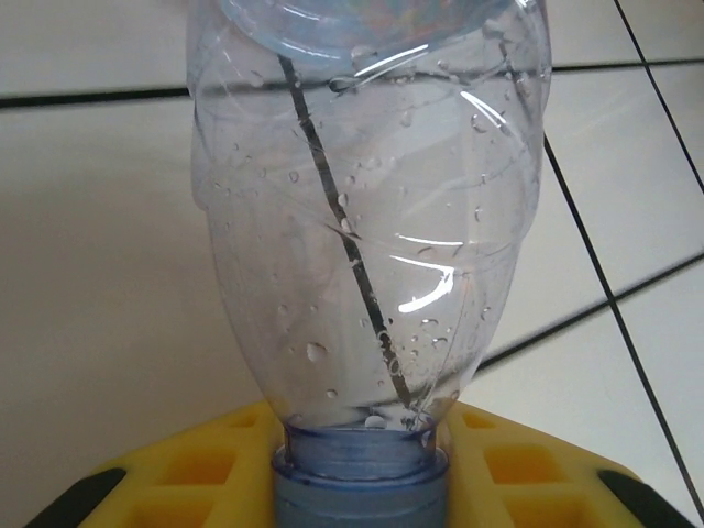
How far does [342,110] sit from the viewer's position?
0.477 feet

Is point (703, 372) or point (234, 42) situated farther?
point (703, 372)

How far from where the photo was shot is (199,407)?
10.0 centimetres

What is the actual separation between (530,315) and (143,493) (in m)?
0.127

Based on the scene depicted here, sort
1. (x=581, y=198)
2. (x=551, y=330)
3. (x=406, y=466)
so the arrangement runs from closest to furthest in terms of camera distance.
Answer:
(x=406, y=466), (x=551, y=330), (x=581, y=198)

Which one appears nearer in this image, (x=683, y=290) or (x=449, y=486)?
(x=449, y=486)

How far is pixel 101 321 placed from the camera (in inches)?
3.79

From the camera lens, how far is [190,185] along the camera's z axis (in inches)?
4.40

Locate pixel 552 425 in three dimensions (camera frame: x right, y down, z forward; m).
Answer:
(0.066, 0.051, 0.140)

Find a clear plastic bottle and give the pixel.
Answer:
[363,220]

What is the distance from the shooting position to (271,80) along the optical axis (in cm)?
13.3

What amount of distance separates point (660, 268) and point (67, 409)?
8.48 inches

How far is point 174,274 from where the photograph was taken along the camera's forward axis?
10.5 cm

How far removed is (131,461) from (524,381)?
11.6 cm

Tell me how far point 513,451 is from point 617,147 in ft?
0.575

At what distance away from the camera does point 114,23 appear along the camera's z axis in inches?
4.49

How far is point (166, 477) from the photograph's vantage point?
0.064m

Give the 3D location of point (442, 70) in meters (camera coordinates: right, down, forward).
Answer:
(0.036, -0.076, 0.168)
